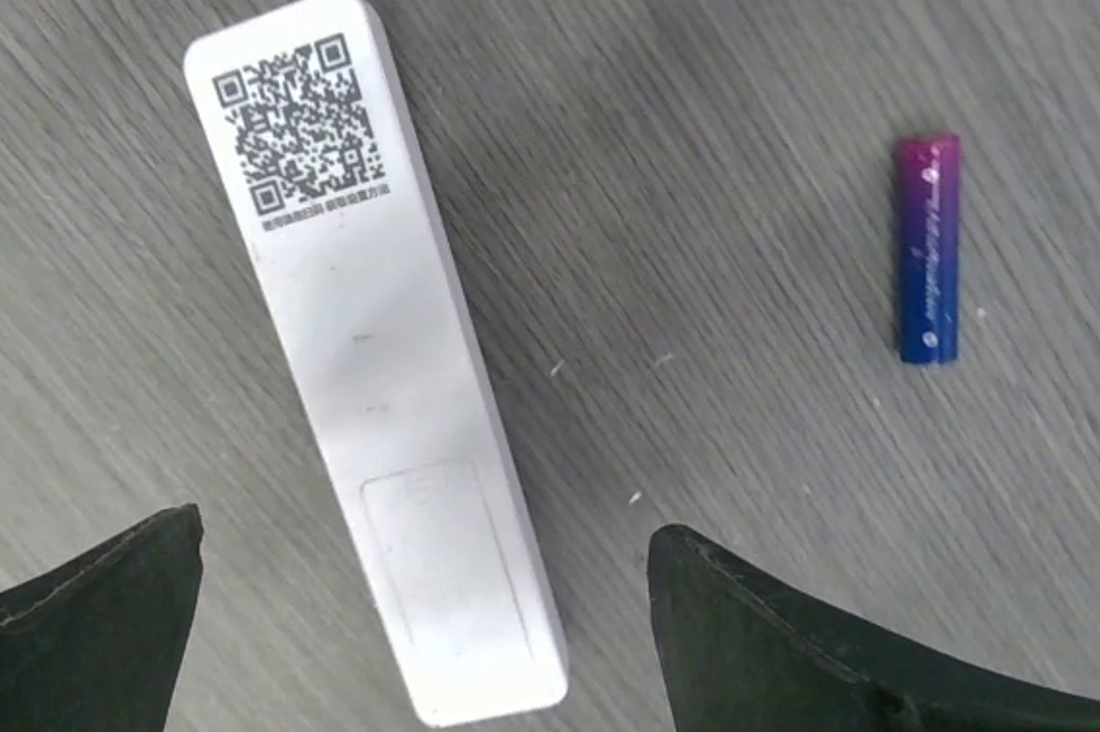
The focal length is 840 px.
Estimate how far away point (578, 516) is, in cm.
19.1
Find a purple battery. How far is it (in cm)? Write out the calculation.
Pixel: (924, 155)
Edges: (927, 138), (927, 363)
Span in pixels = 363 − 138 = 225 px
Actual span ≈ 4.2 cm
Depth = focal length × actual span / span in pixels = 840 × 4.2 / 225 = 15.7 cm
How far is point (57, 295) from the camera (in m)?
0.187
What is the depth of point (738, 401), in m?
0.179
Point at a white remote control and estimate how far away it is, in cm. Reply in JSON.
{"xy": [291, 74], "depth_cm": 14.7}
